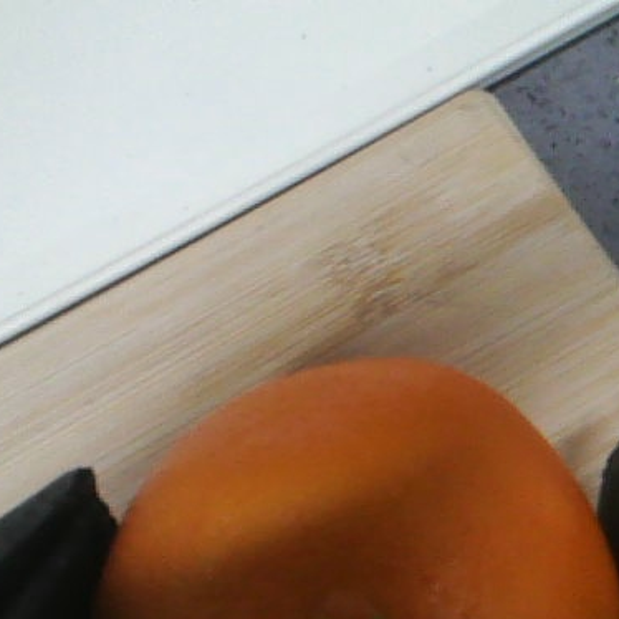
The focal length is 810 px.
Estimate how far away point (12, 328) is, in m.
0.165
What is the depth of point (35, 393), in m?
0.161
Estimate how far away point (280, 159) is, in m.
0.178
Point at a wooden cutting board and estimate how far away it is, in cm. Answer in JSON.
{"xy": [437, 247], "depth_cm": 16.4}
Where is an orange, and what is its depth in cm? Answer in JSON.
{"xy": [361, 591], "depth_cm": 8.8}
